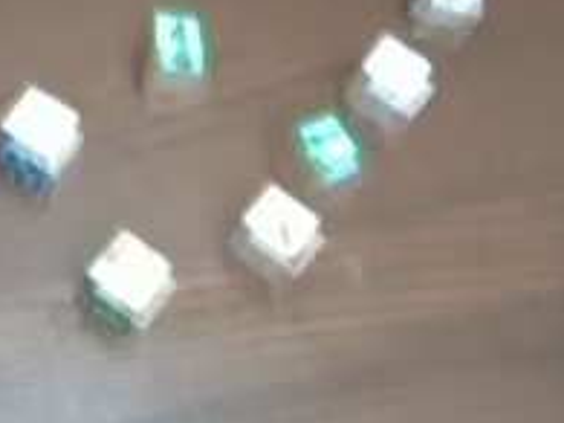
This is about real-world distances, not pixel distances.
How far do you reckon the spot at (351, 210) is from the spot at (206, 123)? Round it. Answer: The direct distance between the spot at (351, 210) and the spot at (206, 123) works out to 9 cm.
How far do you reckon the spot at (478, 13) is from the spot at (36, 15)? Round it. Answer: The direct distance between the spot at (478, 13) and the spot at (36, 15) works out to 27 cm.
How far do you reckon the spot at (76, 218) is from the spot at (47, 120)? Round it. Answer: The direct distance between the spot at (76, 218) and the spot at (47, 120) works out to 5 cm.
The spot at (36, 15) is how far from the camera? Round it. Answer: From the lens, the spot at (36, 15) is about 52 cm away.
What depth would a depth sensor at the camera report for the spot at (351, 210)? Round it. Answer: The distance from the camera to the spot at (351, 210) is 52 cm.
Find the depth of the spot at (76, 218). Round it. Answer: The camera is separated from the spot at (76, 218) by 46 cm.
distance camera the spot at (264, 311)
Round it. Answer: The range from the camera to the spot at (264, 311) is 48 cm.
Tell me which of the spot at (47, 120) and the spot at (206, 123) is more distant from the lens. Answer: Of the spot at (47, 120) and the spot at (206, 123), the camera is farther from the spot at (206, 123).
